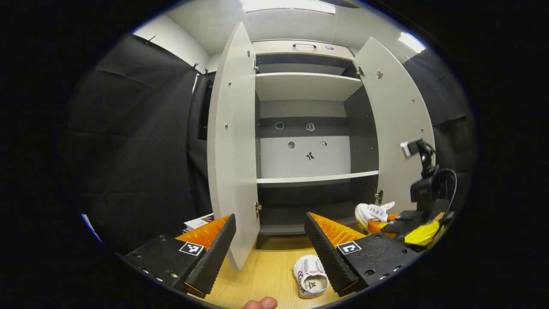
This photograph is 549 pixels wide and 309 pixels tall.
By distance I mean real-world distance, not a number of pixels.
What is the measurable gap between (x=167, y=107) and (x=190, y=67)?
505 millimetres

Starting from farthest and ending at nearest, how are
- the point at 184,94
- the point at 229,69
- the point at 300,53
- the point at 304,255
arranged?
1. the point at 184,94
2. the point at 300,53
3. the point at 304,255
4. the point at 229,69

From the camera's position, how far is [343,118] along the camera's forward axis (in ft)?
2.264

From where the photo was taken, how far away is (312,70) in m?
0.606

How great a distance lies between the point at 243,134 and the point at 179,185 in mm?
740

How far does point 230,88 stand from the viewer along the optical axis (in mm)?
232

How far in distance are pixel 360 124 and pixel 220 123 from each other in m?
0.629

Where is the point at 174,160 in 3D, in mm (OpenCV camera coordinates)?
(-643, 28, 723)

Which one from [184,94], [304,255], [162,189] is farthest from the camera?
[184,94]

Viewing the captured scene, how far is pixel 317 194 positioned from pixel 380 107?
1.850 feet

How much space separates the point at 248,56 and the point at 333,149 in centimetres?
65.2

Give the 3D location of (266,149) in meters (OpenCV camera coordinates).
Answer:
(-0.038, -0.044, 0.718)

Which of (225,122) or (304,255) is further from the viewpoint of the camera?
(304,255)

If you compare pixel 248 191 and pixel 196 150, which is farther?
pixel 196 150

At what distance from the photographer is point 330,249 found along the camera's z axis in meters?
0.069

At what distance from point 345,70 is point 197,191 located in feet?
4.257

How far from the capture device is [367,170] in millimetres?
509

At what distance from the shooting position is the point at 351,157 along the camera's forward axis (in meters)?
0.673

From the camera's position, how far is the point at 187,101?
81.5 cm

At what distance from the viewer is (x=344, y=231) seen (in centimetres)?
9.1

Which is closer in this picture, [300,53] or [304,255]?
[304,255]

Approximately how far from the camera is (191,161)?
0.839 meters

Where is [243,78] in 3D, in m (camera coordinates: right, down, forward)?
(-0.084, -0.247, 0.321)
